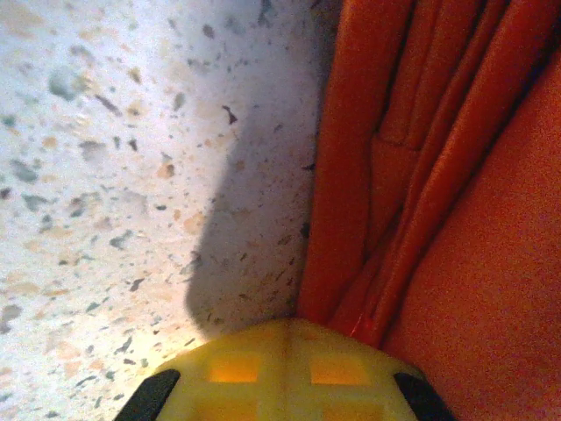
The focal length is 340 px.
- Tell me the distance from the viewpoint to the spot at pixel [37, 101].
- 1.5 inches
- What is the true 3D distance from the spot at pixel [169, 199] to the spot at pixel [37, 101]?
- 0.8 inches
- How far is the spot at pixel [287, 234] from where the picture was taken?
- 2.9 inches
